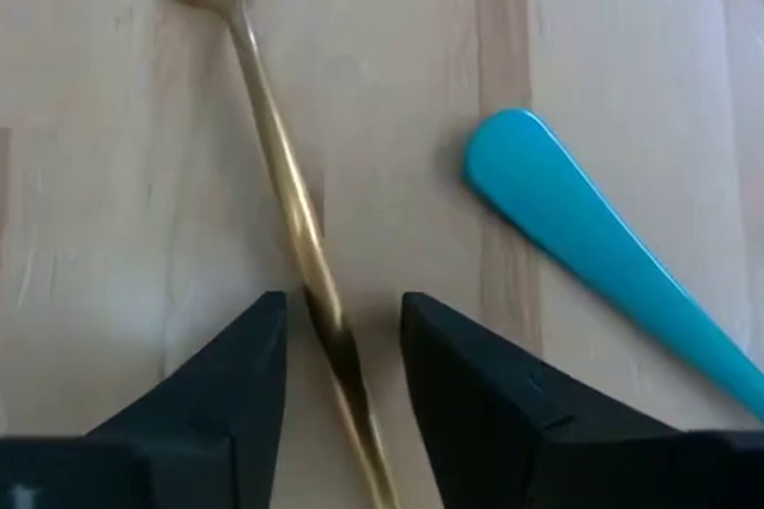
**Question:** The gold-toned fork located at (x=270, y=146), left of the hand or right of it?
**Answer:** left

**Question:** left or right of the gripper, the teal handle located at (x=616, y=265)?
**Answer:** right

